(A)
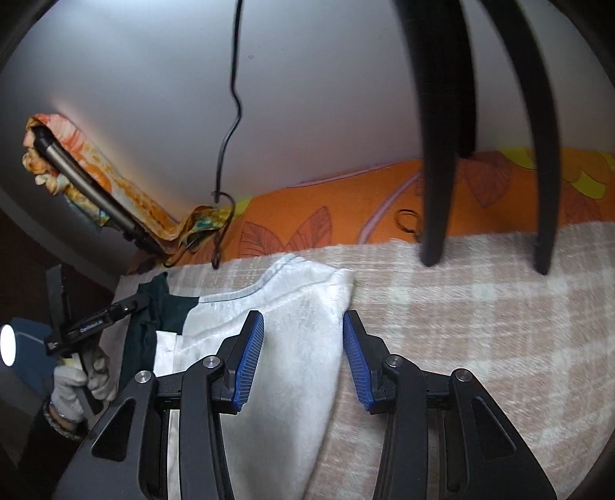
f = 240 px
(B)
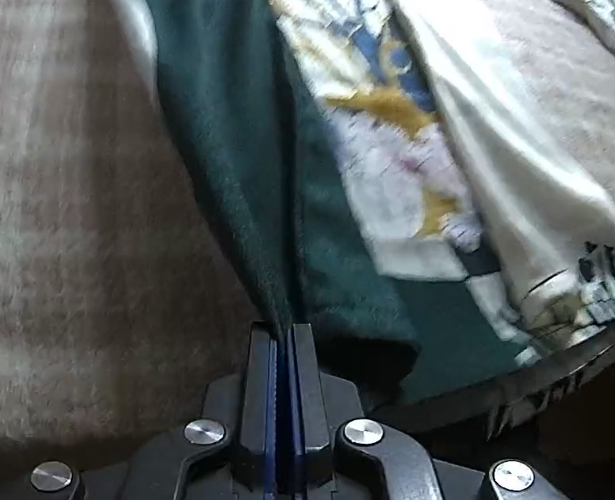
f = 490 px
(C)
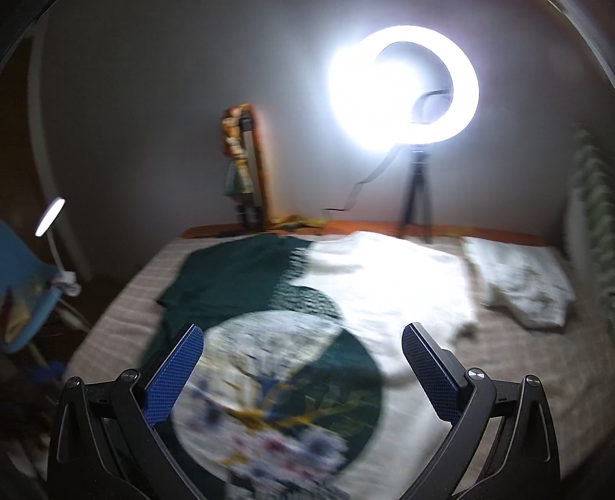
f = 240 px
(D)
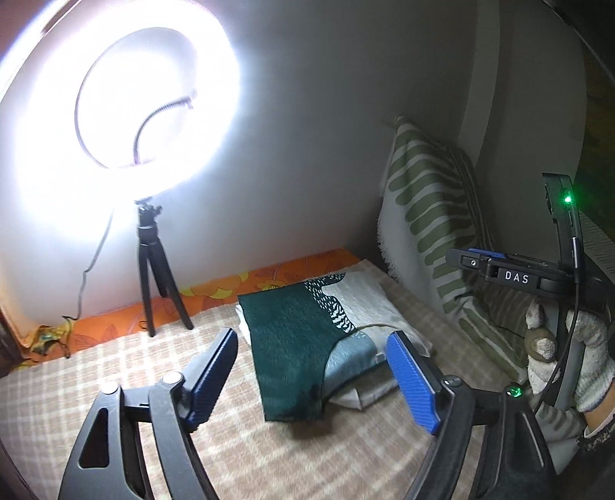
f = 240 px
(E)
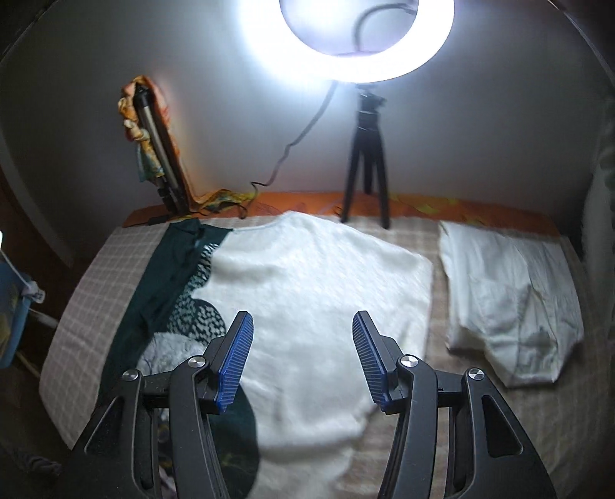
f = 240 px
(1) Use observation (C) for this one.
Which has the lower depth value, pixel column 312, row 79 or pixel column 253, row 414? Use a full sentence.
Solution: When pixel column 312, row 79 and pixel column 253, row 414 are compared by distance to the camera, the closer is pixel column 253, row 414.
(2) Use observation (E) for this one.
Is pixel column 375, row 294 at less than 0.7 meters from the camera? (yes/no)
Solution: yes
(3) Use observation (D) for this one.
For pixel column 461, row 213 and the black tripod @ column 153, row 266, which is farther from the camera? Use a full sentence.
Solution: Of pixel column 461, row 213 and the black tripod @ column 153, row 266, the one farther from the camera is pixel column 461, row 213.
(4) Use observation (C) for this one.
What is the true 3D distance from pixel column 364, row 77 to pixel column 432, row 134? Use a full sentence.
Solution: Measured in 3D, the distance from pixel column 364, row 77 to pixel column 432, row 134 is 0.202 meters.
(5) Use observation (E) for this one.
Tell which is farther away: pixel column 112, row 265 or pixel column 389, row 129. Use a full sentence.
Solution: Checking pixel column 112, row 265 against pixel column 389, row 129, the farther from the camera turns out to be pixel column 112, row 265.
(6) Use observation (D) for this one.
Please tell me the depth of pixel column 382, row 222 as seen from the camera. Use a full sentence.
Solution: The camera sees pixel column 382, row 222 at a depth of 0.571 meters.
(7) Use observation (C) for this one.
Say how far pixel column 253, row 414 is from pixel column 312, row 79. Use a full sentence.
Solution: The straight-line distance between pixel column 253, row 414 and pixel column 312, row 79 is 0.618 meters.
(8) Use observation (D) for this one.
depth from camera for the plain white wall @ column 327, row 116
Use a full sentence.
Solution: The plain white wall @ column 327, row 116 sits 0.357 meters from the camera.
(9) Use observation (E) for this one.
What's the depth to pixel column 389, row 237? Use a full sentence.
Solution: The distance from the camera to pixel column 389, row 237 comes out to 0.332 meters.
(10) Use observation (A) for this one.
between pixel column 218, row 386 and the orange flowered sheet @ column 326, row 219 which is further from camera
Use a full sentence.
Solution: Looking at pixel column 218, row 386 and the orange flowered sheet @ column 326, row 219, the one further back is the orange flowered sheet @ column 326, row 219.
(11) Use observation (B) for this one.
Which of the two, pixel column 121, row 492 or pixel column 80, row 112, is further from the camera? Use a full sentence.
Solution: Ranking pixel column 121, row 492 and pixel column 80, row 112 by depth, the farther comes out as pixel column 80, row 112.
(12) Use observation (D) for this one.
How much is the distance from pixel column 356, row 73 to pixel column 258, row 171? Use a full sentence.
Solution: The real-world distance between pixel column 356, row 73 and pixel column 258, row 171 is approximately 0.273 meters.
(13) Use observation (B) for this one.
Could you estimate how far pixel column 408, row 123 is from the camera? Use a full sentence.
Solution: The distance between the lens and pixel column 408, row 123 is 0.228 meters.
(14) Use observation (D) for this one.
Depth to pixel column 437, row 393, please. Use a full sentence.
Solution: The range from the camera to pixel column 437, row 393 is 0.064 meters.
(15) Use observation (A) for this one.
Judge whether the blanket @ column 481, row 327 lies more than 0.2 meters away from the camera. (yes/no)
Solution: no
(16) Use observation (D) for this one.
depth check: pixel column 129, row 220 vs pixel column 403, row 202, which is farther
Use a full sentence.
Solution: Seen from the camera, of pixel column 129, row 220 and pixel column 403, row 202 the further one is pixel column 403, row 202.
